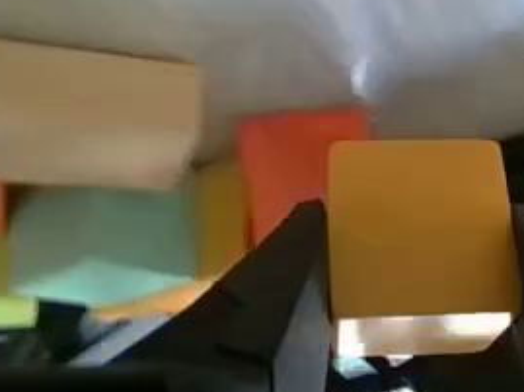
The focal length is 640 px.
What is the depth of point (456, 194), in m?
0.096
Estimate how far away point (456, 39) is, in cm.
12.1
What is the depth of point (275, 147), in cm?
13.4
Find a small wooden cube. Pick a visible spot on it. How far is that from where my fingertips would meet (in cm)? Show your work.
Where the fingertips would meet: at (412, 243), depth ≈ 10.9 cm
Small wooden cube: at (421, 246), depth ≈ 9.3 cm
Ahead = object depth - fingertip depth = 9.3 - 10.9 = -1.6 cm
Right of the fingertips ≈ 0.0 cm
Down from the fingertips ≈ -0.2 cm
Straight-line distance = √(ahead² + right² + down²) = √((-1.6)² + 0.0² + (-0.2)²) = 1.6 cm
